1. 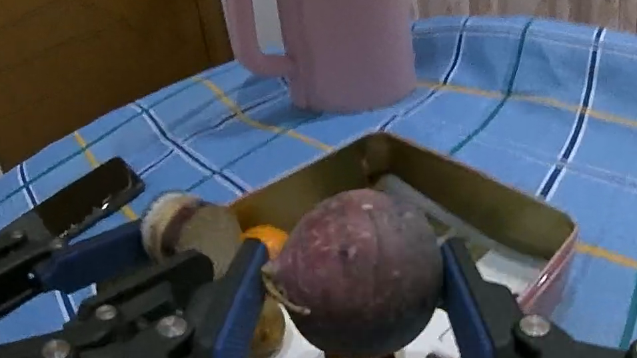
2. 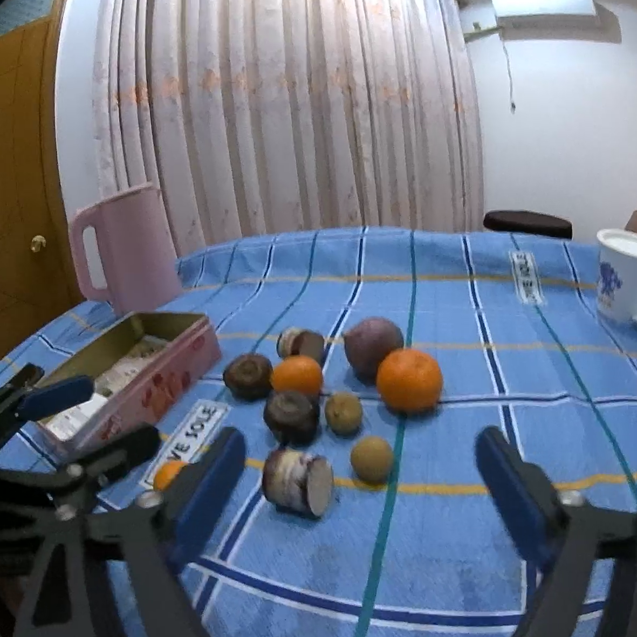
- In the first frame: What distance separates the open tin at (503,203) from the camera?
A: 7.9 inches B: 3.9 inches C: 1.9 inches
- A
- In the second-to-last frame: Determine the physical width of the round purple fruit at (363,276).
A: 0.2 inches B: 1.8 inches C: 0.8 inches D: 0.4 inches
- B
